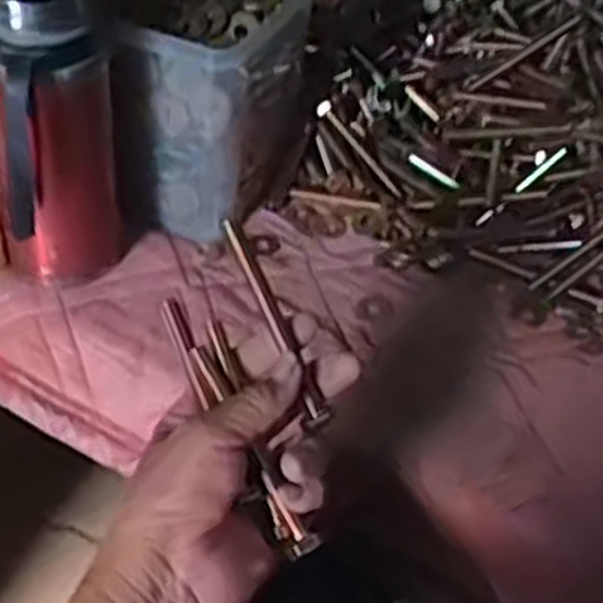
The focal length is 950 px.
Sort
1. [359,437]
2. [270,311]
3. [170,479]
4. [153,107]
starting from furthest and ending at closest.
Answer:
1. [153,107]
2. [359,437]
3. [270,311]
4. [170,479]

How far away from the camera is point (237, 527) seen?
404mm

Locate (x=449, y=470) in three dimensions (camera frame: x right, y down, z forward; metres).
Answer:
(0.087, 0.099, 0.560)

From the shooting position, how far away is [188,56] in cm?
59.2

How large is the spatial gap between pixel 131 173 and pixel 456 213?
0.237 meters

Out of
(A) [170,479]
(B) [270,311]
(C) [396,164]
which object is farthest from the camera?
(C) [396,164]

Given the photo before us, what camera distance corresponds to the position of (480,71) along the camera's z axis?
0.738 meters

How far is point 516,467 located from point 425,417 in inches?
2.40

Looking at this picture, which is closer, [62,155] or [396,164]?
[62,155]

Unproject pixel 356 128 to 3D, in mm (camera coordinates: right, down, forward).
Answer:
(42, -132, 734)

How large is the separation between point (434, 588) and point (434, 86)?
381mm

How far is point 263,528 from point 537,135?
1.289ft

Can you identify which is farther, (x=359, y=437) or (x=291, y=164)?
(x=291, y=164)

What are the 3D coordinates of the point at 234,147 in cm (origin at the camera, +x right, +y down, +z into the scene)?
(-4.5, -10.4, 65.0)

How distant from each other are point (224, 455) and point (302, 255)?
31.1 centimetres

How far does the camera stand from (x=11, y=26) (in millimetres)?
533

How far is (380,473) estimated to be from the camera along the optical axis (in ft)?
1.819

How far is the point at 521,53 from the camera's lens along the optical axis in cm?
72.1

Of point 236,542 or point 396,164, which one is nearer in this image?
point 236,542

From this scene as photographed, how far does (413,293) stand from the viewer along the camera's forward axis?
0.656 meters

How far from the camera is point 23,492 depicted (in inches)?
38.91

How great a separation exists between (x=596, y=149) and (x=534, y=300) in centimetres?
11.3

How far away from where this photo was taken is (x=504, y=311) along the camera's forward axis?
25.79 inches
